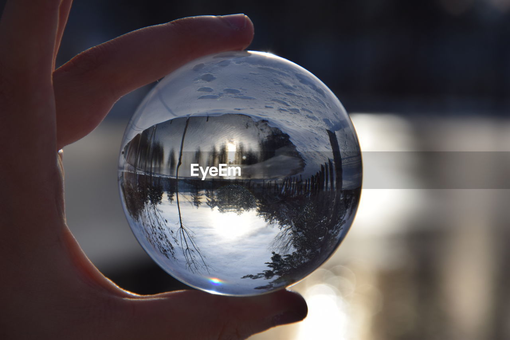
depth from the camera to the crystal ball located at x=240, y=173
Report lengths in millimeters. 196
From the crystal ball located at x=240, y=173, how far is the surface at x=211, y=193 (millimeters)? 11
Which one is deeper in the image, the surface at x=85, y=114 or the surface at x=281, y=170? surface at x=85, y=114
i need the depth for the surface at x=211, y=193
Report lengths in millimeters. 197
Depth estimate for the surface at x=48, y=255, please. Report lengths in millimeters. 201
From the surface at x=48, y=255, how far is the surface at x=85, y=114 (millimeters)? 69
